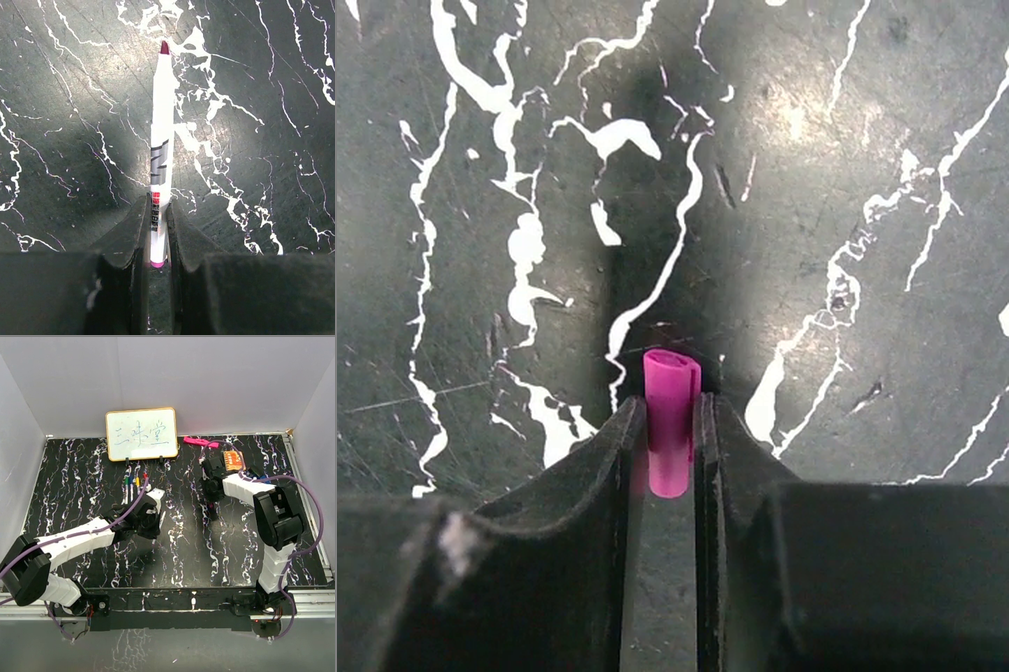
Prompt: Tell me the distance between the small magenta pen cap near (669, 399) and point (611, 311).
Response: I'd say 2.7cm.

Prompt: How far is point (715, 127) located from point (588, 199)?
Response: Looks like 3.4cm.

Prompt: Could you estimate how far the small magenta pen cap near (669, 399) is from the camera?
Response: Somewhere near 14.1cm.

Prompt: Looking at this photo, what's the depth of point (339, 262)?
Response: The depth is 13.8cm.

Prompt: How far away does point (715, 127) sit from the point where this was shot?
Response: Point (715, 127) sits about 12.4cm away.

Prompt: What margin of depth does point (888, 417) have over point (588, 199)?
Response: About 2.1cm further away.

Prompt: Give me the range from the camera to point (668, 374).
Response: 13.8cm from the camera.

